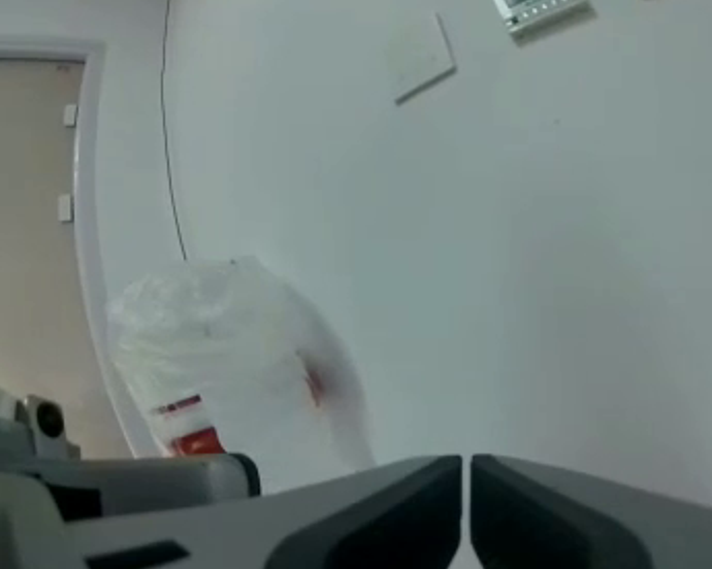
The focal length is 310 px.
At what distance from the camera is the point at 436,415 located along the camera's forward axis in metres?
0.382

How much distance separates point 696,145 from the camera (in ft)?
0.469

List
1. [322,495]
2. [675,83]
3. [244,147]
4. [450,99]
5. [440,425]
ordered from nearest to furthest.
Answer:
[322,495], [675,83], [450,99], [440,425], [244,147]

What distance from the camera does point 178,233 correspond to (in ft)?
3.040

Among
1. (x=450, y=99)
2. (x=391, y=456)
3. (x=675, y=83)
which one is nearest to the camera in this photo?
(x=675, y=83)

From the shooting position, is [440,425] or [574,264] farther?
[440,425]

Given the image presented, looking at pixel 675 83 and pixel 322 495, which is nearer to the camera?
pixel 322 495

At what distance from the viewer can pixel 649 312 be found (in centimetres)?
19.1

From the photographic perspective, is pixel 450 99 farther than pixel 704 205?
Yes

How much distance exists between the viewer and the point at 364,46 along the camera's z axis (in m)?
0.377

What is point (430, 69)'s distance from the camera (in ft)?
1.032

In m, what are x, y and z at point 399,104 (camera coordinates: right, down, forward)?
(0.041, -0.219, 0.351)

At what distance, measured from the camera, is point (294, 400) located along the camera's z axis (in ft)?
1.496

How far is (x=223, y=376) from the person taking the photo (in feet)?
1.294

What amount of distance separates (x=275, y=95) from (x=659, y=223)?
59.4 centimetres

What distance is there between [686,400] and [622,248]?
165mm

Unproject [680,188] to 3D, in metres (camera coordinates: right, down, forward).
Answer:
(0.257, -0.089, 0.160)

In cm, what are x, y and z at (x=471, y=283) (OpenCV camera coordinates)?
(12.3, -0.2, 31.8)

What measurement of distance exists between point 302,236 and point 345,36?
0.305 metres

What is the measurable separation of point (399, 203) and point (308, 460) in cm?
38.4

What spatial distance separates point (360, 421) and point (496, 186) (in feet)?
1.364

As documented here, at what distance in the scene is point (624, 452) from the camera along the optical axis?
0.698ft

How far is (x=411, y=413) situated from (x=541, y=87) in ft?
1.406
